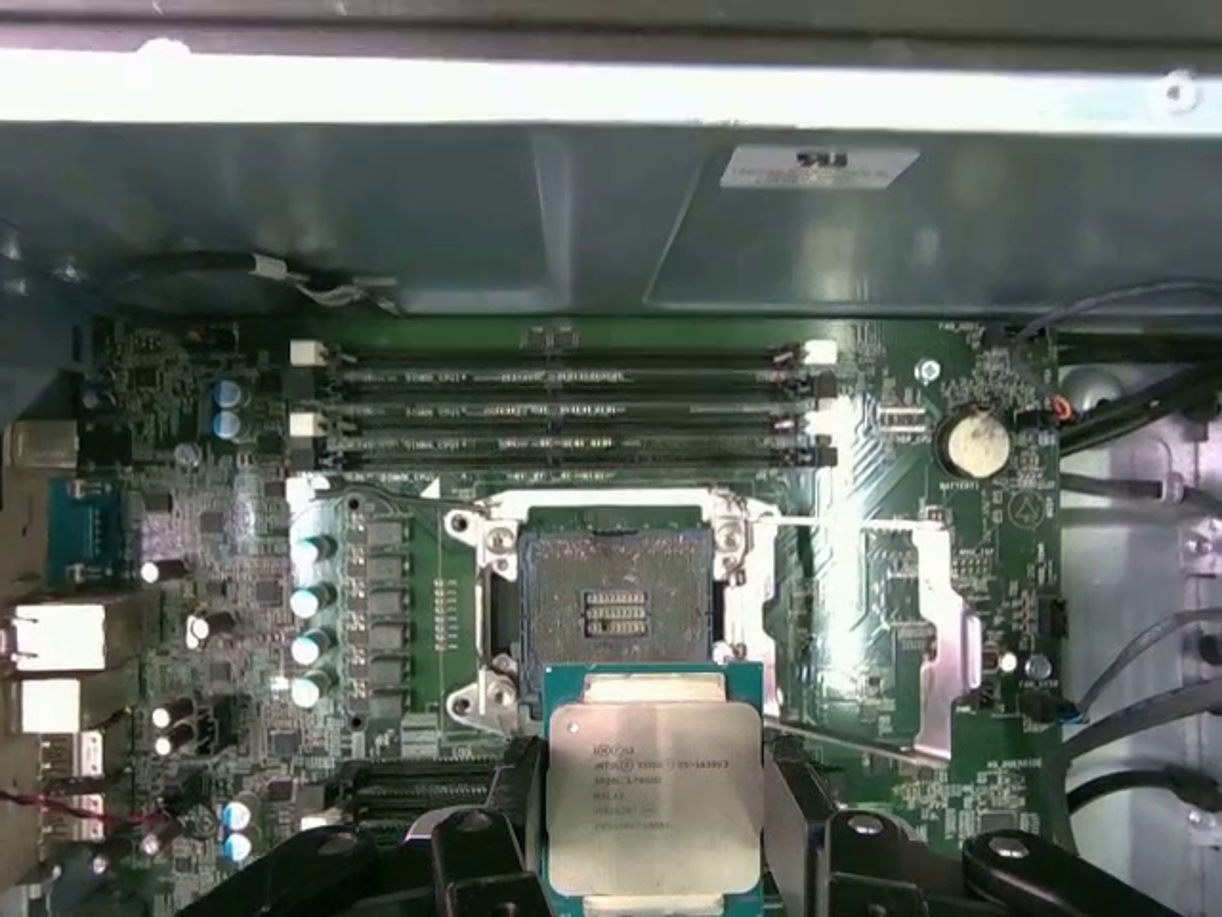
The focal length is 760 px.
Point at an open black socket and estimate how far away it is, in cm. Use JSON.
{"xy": [615, 602], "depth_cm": 23.1}
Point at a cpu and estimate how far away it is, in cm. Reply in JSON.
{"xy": [655, 788], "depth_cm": 14.8}
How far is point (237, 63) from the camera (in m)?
0.082
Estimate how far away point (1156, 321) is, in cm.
24.5
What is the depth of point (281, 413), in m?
0.231
